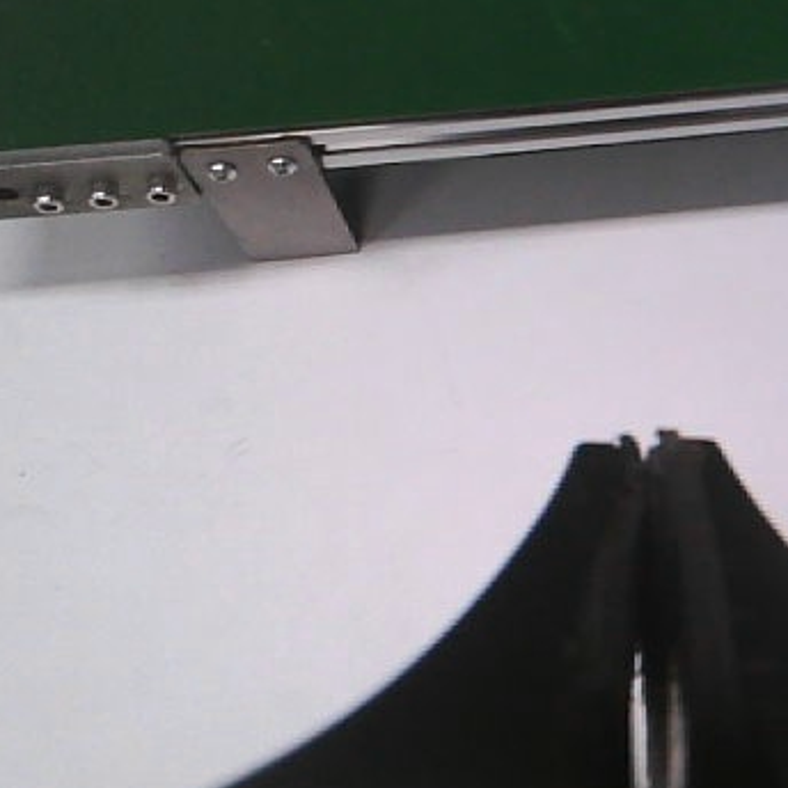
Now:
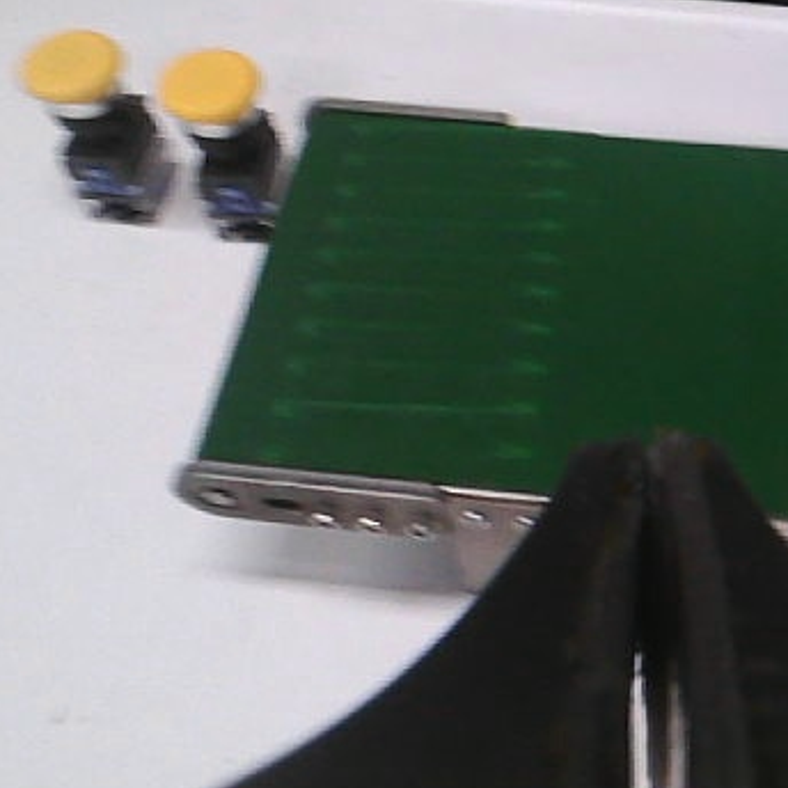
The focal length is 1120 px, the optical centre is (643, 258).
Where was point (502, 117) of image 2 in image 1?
out of view
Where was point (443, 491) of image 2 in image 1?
[179, 144]
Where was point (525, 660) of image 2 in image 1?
on the gripper
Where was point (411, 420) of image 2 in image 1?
[130, 77]
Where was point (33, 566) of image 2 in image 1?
out of view
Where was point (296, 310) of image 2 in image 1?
out of view
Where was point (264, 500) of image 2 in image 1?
out of view
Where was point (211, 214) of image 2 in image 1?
out of view
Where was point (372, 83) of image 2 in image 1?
out of view
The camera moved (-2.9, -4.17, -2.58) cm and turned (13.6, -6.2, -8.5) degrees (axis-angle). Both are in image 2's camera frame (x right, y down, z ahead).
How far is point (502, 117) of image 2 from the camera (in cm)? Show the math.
In image 1: out of view, so can't triangulate
Depth ≈ 42.5 cm
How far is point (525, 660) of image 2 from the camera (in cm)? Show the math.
In image 1: it moves with the camera, so can't triangulate
Depth ≈ 7.6 cm
